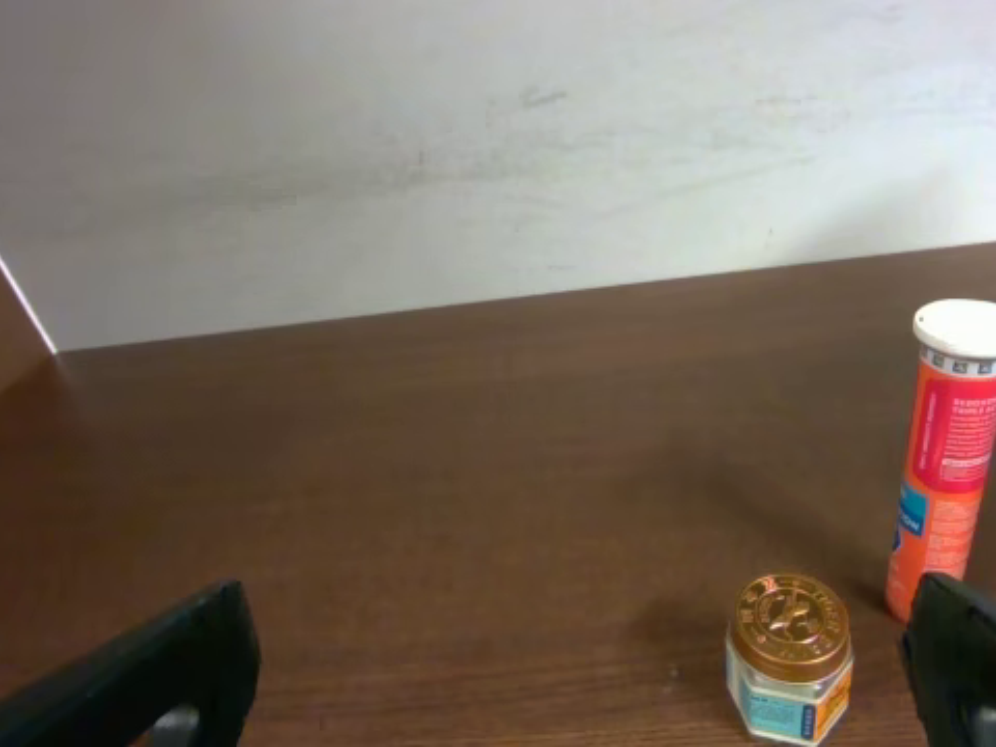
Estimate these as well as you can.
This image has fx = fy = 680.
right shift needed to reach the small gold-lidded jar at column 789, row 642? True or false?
True.
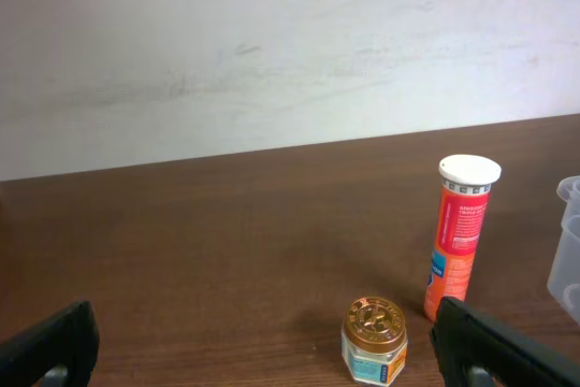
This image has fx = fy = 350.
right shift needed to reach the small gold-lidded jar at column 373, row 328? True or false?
True.
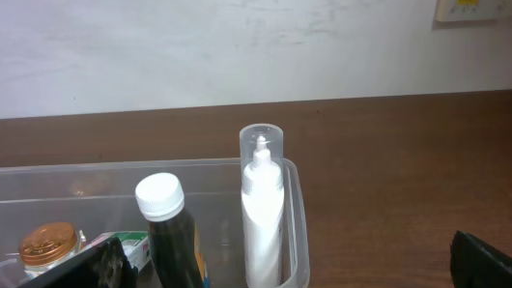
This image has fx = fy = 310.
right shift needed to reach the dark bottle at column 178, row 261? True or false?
False.
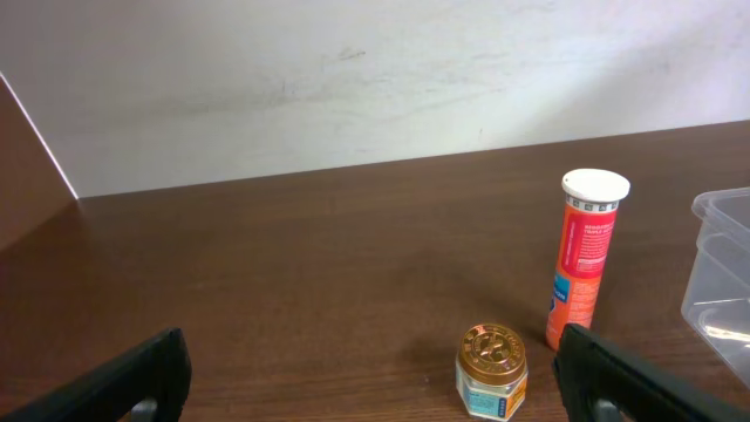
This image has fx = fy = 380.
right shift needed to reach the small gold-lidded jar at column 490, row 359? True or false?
True.
